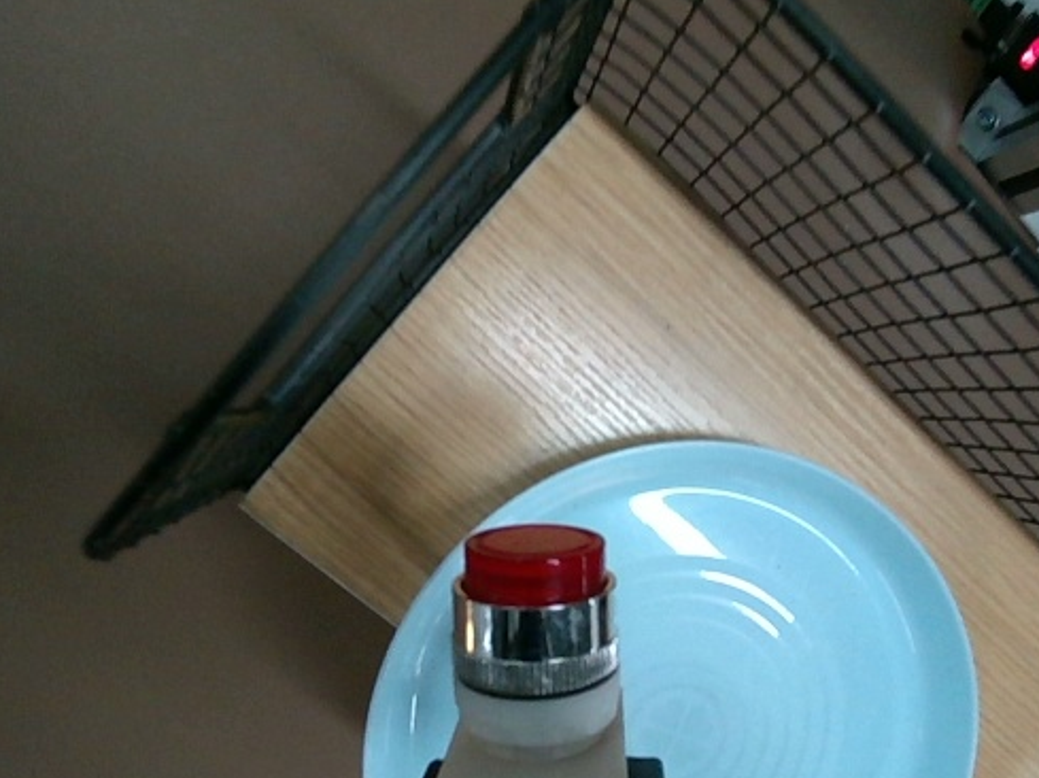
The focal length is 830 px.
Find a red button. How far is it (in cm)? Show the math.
Location: (517, 566)
Edge pixels: (466, 565), (604, 565)
Span in pixels = 604 − 466 = 138 px
Real span ≈ 2.3 cm
Distance = focal length × real span ÷ span in pixels = 830 × 2.3 ÷ 138 = 13.8 cm
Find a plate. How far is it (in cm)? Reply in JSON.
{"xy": [799, 687], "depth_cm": 26.3}
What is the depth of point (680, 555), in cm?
25.0
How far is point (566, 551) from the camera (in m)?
0.135
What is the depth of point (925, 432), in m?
0.262
